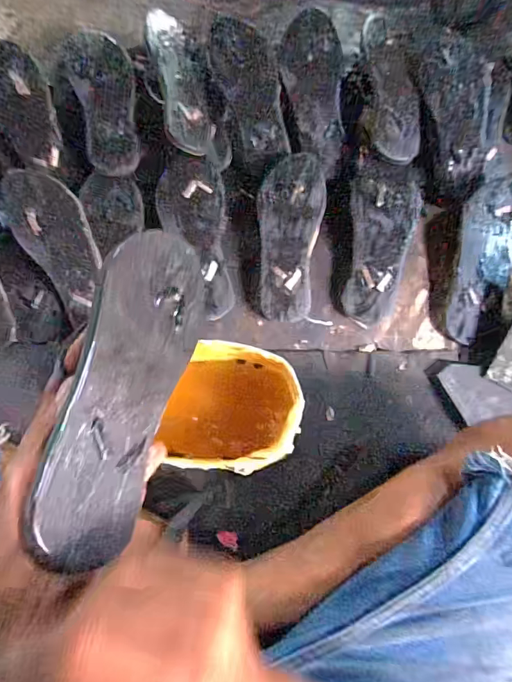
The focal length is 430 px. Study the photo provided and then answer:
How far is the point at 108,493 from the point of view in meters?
0.261

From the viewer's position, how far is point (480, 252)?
1.959ft

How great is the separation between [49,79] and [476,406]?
2.518 feet

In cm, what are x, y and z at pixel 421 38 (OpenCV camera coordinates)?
(24.2, -44.4, 63.0)

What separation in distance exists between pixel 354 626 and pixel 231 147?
62.3 cm

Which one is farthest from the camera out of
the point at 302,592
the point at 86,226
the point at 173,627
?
the point at 86,226

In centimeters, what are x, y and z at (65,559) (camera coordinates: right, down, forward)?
(-10.2, 11.7, 23.1)

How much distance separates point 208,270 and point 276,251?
0.330ft

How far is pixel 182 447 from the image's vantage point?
0.485 metres

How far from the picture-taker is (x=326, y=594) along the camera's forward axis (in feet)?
1.323

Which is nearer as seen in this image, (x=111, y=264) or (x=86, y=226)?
(x=111, y=264)

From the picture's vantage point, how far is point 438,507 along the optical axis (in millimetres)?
398

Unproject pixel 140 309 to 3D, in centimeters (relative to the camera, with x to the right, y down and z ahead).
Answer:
(-8.3, -2.3, 30.8)

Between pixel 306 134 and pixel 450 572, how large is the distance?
0.582 metres

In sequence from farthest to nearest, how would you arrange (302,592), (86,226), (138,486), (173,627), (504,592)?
(86,226), (302,592), (504,592), (138,486), (173,627)

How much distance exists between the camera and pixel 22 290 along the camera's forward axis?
0.601 m

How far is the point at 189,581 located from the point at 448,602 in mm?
249

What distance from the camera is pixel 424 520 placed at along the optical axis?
0.397m

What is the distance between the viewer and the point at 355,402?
562mm

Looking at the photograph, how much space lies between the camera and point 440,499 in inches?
15.80

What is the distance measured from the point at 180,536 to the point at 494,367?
1.431ft

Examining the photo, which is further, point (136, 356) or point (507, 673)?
point (507, 673)

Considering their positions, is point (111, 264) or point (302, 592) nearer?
point (111, 264)
